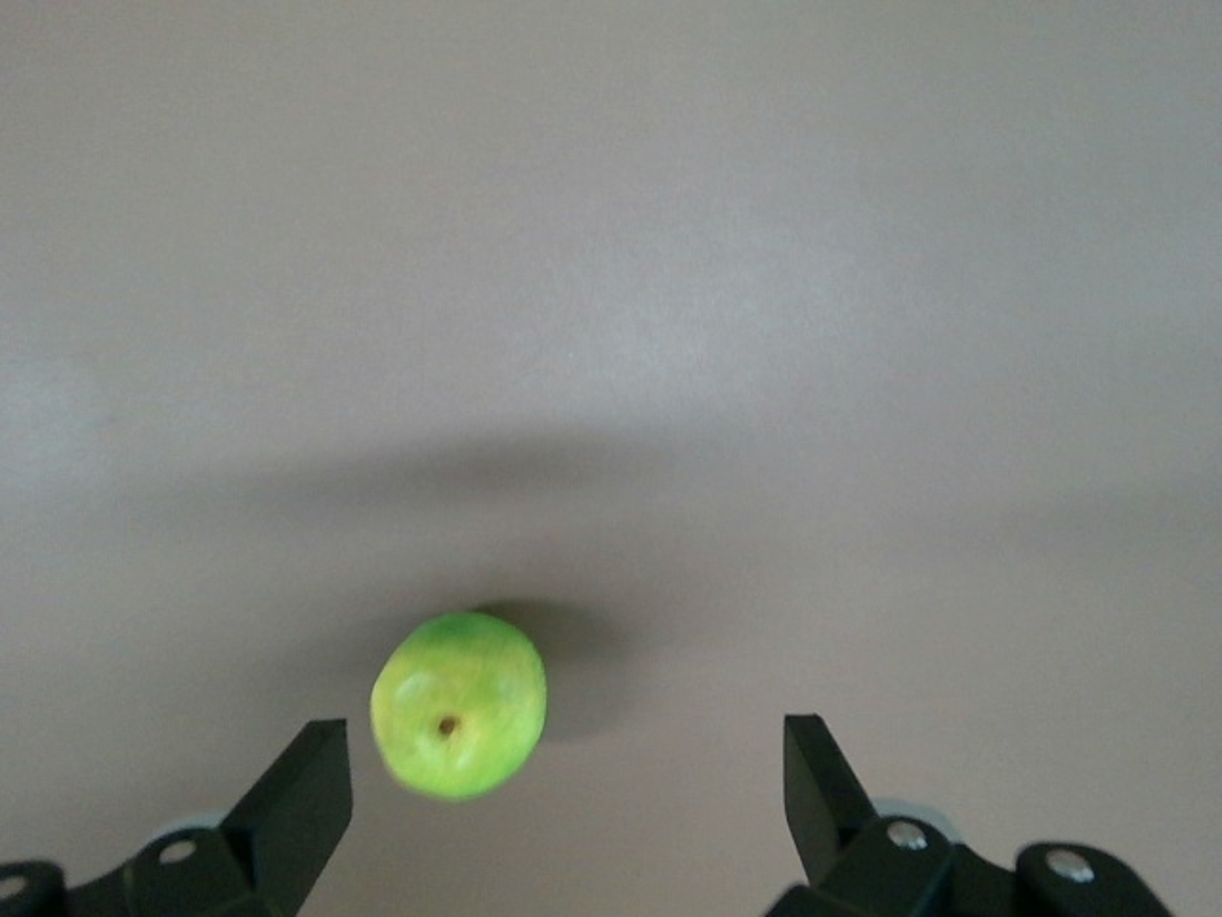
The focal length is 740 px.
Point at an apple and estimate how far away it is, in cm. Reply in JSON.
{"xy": [461, 705], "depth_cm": 32.5}
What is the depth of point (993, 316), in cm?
37.5
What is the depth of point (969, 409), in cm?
38.0
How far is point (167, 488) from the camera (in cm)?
37.2
